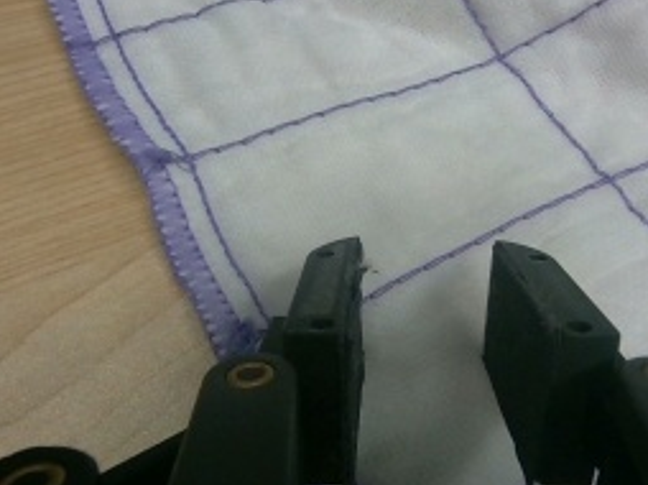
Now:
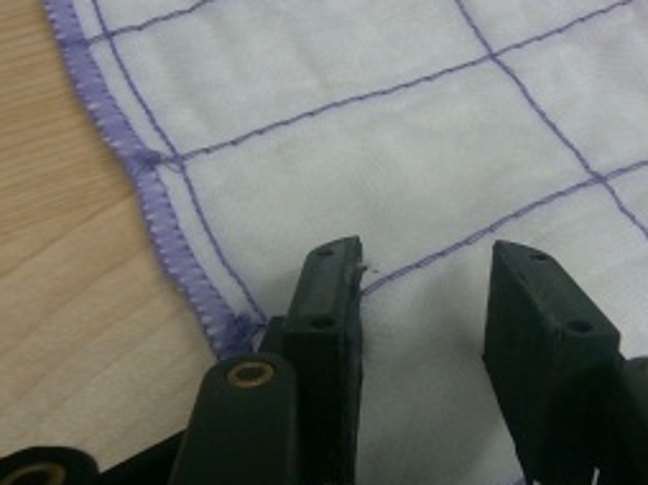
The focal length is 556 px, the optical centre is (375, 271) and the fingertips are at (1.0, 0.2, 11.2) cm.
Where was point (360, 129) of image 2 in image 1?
[369, 130]
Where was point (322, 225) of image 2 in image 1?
[331, 226]
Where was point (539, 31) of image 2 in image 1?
[548, 26]
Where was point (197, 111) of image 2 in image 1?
[206, 111]
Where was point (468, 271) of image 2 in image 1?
[476, 273]
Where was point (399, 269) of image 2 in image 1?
[407, 271]
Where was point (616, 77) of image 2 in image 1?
[626, 73]
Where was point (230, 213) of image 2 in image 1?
[239, 213]
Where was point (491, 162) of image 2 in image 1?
[499, 163]
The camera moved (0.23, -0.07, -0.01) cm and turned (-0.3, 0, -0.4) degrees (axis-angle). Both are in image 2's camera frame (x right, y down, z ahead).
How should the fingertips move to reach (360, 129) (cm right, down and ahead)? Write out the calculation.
In image 1: (369, 130)
Lens distortion: small
Corrected for the turn = (369, 130) rotated by (0.3, 0, 0.4) degrees = (370, 127)
Disparity in x = 370 − 360 = 10 px
Pixels from centre = 370 − 375 = -5 px
Depth = (focal length × move right − pixels from centre × move ahead) / disparity = (556 × 0.23 − (-5) × (-0.01)) / 10 = (127.88 − 0.05) / 10 = 127.83 / 10 = 12.8 cm
Right of the camera = (x − centre x) × depth / focal length = (360 − 375) × 12.8 / 556 = -0.3 cm
Down from the camera = (y − centre y) × depth / focal length = (129 − 271) × 12.8 / 556 = -3.3 cm
Offset = (right, down, depth) − fingertips = (-0.3, -3.3, 12.8) − (1.0, 0.2, 11.2) = (-1.3, -3.5, 1.6) cm
Between the fingers? no
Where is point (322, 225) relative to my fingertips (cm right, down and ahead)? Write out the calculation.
In image 1: (331, 226)
Lens distortion: small
Corrected for the turn = (331, 226) rotated by (0.3, 0, 0.4) degrees = (331, 223)
Disparity in x = 331 − 322 = 9 px, too small to triangulate
Estimated depth ≈ 12.4 cm
Right of the camera = (x − centre x) × depth / focal length = (322 − 375) × 12.4 / 556 = -1.2 cm
Down from the camera = (y − centre y) × depth / focal length = (225 − 271) × 12.4 / 556 = -1.0 cm
Offset = (right, down, depth) − fingertips = (-1.2, -1.0, 12.4) − (1.0, 0.2, 11.2) = (-2.2, -1.2, 1.2) cm
Between the fingers? no
